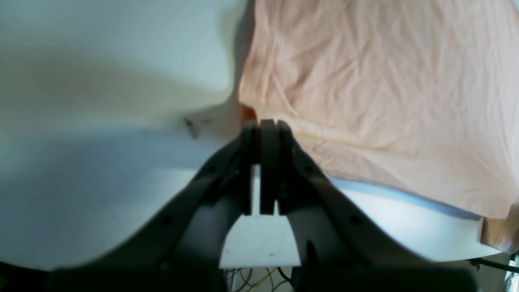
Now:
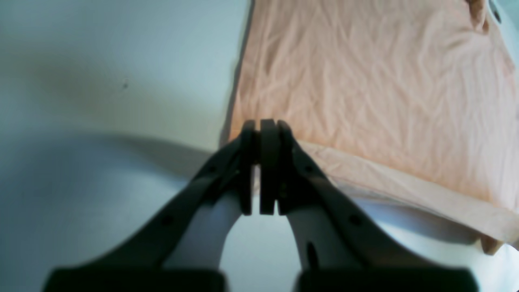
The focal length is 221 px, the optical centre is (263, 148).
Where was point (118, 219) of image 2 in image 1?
[111, 100]
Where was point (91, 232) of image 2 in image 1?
[79, 111]
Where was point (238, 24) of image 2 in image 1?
out of view
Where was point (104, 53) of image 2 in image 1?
out of view
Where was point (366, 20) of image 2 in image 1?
out of view
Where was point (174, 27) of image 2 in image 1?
out of view
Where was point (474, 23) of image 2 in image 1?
out of view
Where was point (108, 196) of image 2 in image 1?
[98, 72]
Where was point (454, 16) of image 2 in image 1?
out of view
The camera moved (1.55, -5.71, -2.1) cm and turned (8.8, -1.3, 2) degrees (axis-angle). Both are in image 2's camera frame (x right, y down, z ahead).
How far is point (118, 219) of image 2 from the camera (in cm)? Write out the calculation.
In image 1: (111, 100)
Lens distortion: small
With the camera's turn undone = (111, 100) rotated by (-8.8, 1.3, -2) degrees = (120, 140)
Shift in y = 140 − 219 = -79 px
Pixels from centre = 140 − 148 = -8 px
Depth = (focal length × move down − pixels from centre × move ahead) ÷ shift = (221 × (-5.71) − (-8) × (-2.1)) ÷ (-79) = (-1261.91 − 16.8) ÷ (-79) = -1278.71 ÷ (-79) = 16.2 cm
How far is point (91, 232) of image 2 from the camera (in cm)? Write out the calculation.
In image 1: (79, 111)
Lens distortion: small
With the camera's turn undone = (79, 111) rotated by (-8.8, 1.3, -2) degrees = (89, 152)
Shift in y = 152 − 232 = -80 px
Pixels from centre = 152 − 148 = 4 px
Depth = (focal length × move down − pixels from centre × move ahead) ÷ shift = (221 × (-5.71) − 4 × (-2.1)) ÷ (-80) = (-1261.91 − (-8.4)) ÷ (-80) = -1253.51 ÷ (-80) = 15.7 cm
